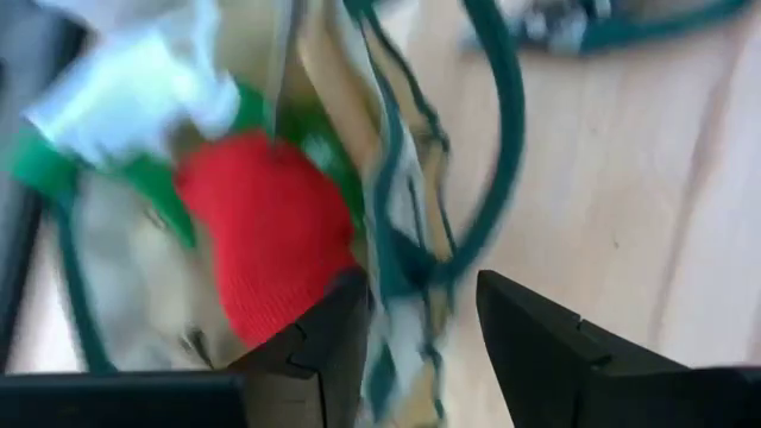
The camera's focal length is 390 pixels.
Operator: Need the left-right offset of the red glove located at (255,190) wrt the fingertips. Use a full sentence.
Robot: In the left-right direction, the red glove located at (255,190) is displaced from the claw by 5.7 cm to the left.
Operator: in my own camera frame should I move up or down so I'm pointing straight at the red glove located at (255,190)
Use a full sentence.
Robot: Judging by the wrist camera, the tool tip reaches alignment with the red glove located at (255,190) by moving up.
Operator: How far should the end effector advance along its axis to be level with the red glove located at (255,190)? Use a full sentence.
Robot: The approach-axis offset between the TCP and the red glove located at (255,190) is 3.9 cm.
